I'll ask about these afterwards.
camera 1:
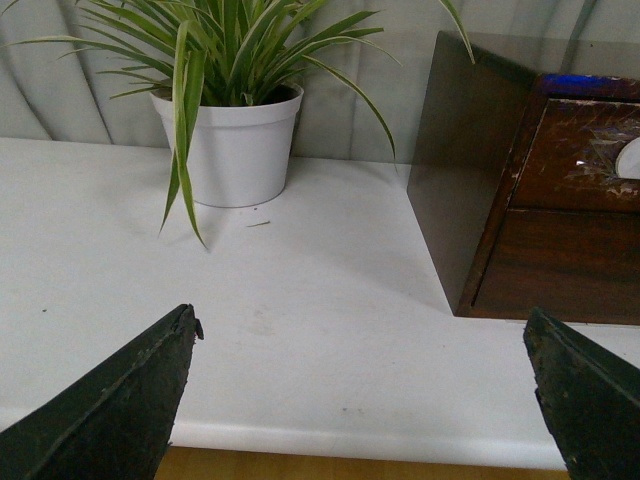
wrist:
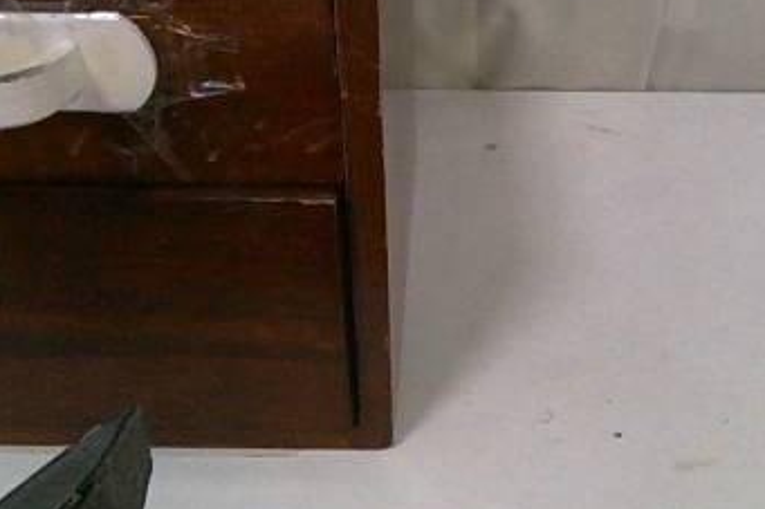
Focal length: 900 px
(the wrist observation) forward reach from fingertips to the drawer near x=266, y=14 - 175 mm
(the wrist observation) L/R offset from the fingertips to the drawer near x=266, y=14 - 54 mm to the left
